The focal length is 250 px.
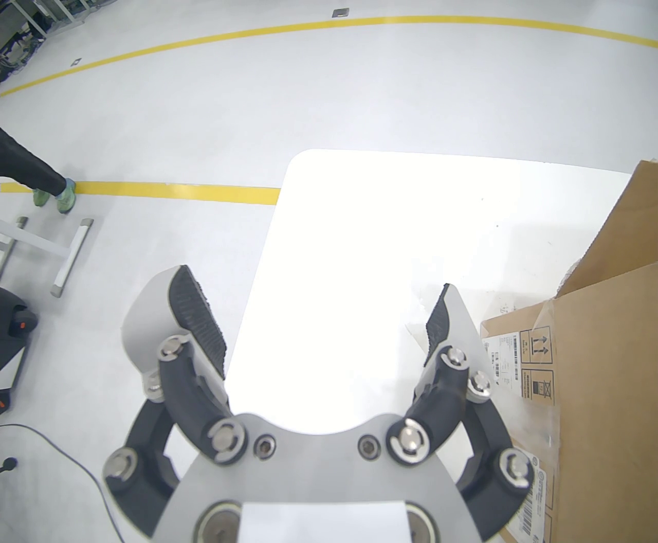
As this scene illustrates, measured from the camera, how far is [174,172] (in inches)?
54.97

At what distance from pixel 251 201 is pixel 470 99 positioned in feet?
4.202

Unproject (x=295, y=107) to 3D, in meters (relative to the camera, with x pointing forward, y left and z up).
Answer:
(1.408, 0.141, 0.974)

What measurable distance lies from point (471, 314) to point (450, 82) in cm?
155.2

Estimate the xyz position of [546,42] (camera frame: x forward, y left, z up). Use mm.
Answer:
(1302, -1396, 1427)

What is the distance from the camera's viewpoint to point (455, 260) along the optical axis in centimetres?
39.0

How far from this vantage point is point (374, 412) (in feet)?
1.124

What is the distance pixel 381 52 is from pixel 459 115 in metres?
0.689

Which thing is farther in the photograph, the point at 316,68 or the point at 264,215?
the point at 316,68

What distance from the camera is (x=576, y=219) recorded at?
0.376 meters

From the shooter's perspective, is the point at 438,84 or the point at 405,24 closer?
the point at 438,84

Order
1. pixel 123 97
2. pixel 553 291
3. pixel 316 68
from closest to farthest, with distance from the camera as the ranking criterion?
pixel 553 291, pixel 316 68, pixel 123 97

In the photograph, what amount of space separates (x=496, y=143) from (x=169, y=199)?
1.720 m

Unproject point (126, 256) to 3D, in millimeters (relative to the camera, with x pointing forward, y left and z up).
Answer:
(1264, 1028, 95)

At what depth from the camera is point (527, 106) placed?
3.876 ft

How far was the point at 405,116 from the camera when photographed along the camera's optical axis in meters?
1.268

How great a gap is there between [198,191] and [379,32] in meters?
1.562

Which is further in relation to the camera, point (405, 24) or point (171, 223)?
point (405, 24)

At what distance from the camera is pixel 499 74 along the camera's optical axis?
127.0 centimetres

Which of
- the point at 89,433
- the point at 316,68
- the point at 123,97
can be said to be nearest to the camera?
the point at 89,433

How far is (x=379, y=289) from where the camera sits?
0.397 meters

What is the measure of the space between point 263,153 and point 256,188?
233mm

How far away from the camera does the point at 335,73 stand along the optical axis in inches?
57.08
